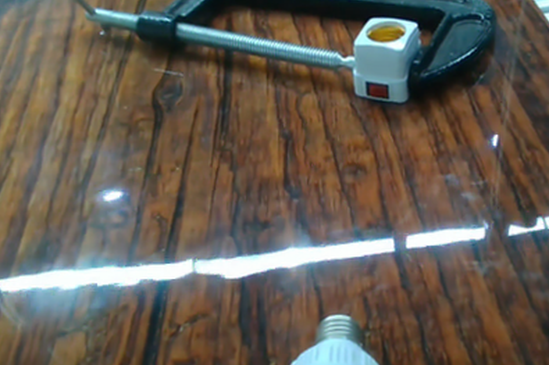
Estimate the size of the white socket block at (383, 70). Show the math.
True size ≈ 6.1 cm
Edge pixels: (380, 100), (390, 19)
Size in pixels = √((390 - 380)² + (100 - 19)²) = 82 px
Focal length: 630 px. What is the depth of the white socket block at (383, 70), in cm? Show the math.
Distance = focal length · true size / size in pixels = 630 · 6.1 / 82 = 46.9 cm
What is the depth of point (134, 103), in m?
0.52
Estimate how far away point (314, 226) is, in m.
0.40
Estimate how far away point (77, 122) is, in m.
0.51
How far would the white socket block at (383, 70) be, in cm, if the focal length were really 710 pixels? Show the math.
Distance = focal length · true size / size in pixels = 710 · 6.1 / 82 = 52.8 cm
